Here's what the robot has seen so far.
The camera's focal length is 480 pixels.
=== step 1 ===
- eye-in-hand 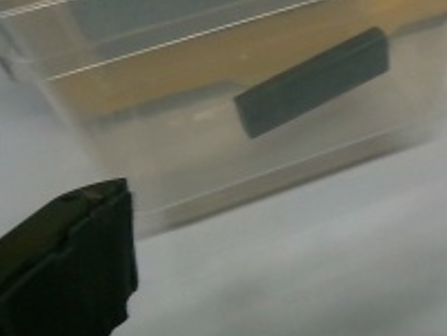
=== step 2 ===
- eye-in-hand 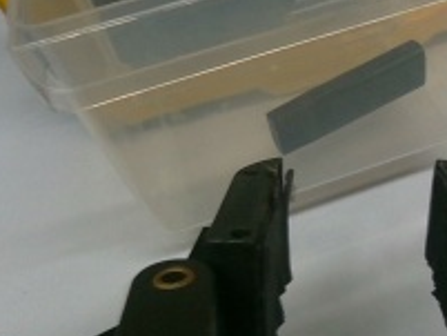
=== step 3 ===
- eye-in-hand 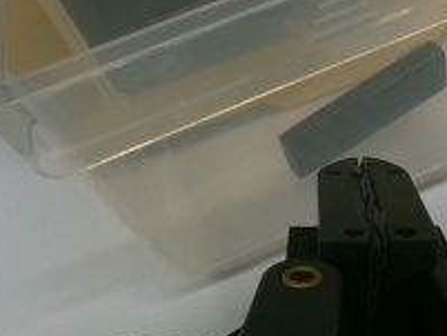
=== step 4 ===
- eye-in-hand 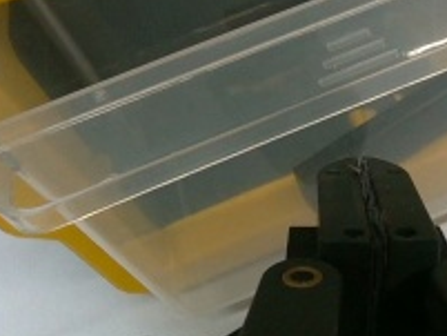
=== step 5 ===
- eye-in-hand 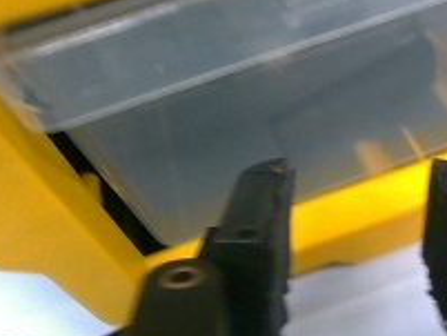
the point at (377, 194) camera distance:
0.143 m
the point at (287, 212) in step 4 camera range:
0.118 m
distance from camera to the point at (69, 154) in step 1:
0.226 m
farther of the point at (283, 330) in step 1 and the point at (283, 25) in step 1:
The point at (283, 330) in step 1
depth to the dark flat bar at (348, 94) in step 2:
0.135 m
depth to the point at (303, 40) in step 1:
0.132 m
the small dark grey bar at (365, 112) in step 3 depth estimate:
0.117 m
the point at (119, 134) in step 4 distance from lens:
0.087 m
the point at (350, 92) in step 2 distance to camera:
0.135 m
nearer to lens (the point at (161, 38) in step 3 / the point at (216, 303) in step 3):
The point at (161, 38) in step 3
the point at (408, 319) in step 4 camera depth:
0.076 m
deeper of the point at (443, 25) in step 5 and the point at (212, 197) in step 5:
The point at (212, 197) in step 5
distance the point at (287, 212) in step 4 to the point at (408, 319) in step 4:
0.047 m
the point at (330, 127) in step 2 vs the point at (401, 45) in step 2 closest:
The point at (401, 45) in step 2
